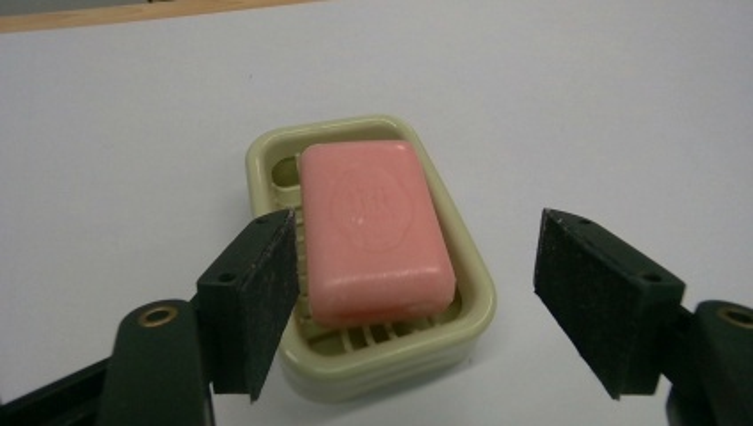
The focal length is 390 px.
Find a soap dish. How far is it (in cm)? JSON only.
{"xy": [341, 362], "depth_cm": 12.9}
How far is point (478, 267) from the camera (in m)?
0.15
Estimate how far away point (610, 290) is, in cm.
7.4
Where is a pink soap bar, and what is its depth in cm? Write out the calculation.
Location: (377, 258)
Edges: (306, 237), (439, 227)
Span in the image = sqrt((439 - 306)**2 + (237 - 227)**2) = 133 px
Real span ~ 5.0 cm
Distance from the camera = focal length * real span / span in the image = 390 * 5.0 / 133 = 14.7 cm
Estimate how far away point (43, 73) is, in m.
0.25
